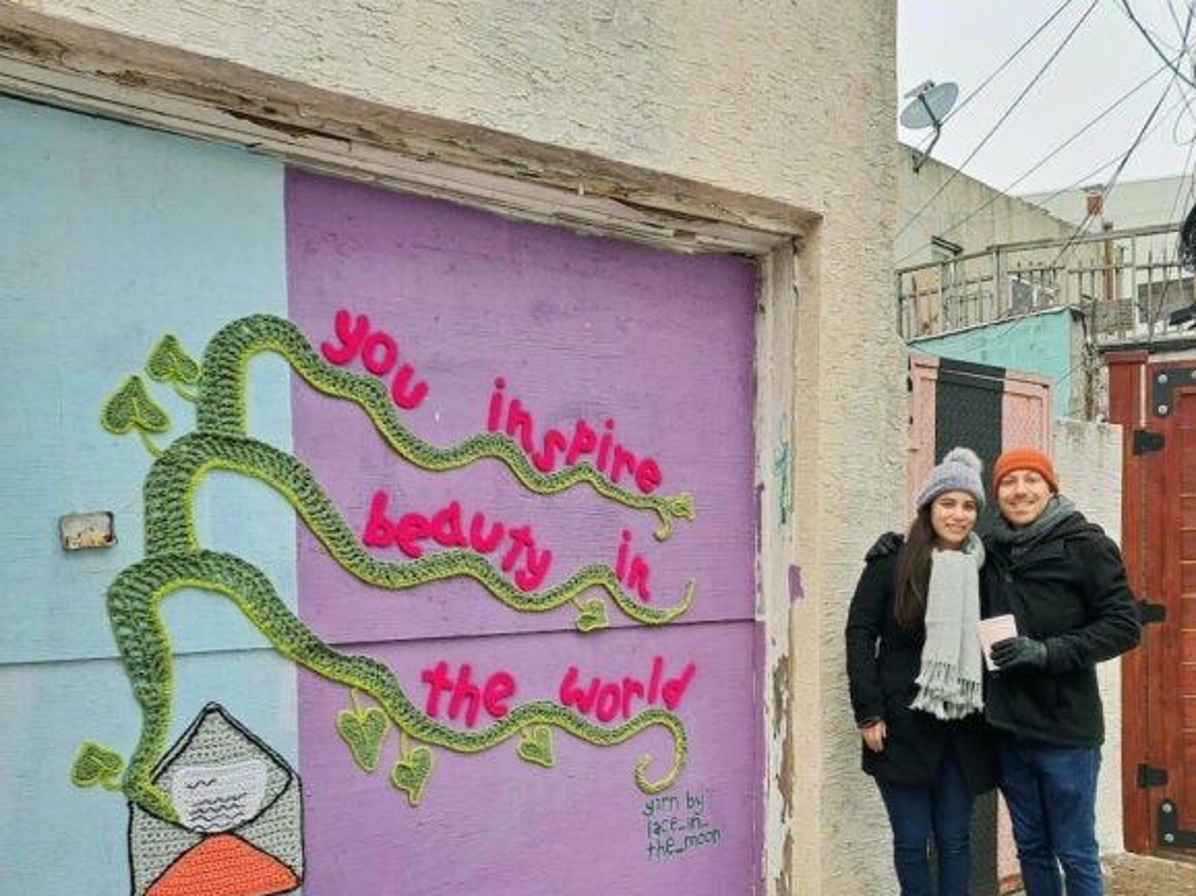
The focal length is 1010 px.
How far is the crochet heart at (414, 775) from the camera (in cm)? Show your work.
Endpoints: (430, 748), (408, 802)
Actual span ≈ 17.4 cm
Apparent span = sqrt((430 - 408)^2 + (802 - 748)^2) = 58 px
Distance from the camera = focal length * actual span / apparent span = 1010 * 17.4 / 58 = 303.0 cm
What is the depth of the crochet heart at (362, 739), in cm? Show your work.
Endpoints: (367, 707), (367, 772)
Actual span ≈ 19.0 cm
Apparent span = 772 - 707 = 65 px
Distance from the camera = focal length * actual span / apparent span = 1010 * 19.0 / 65 = 295.2 cm
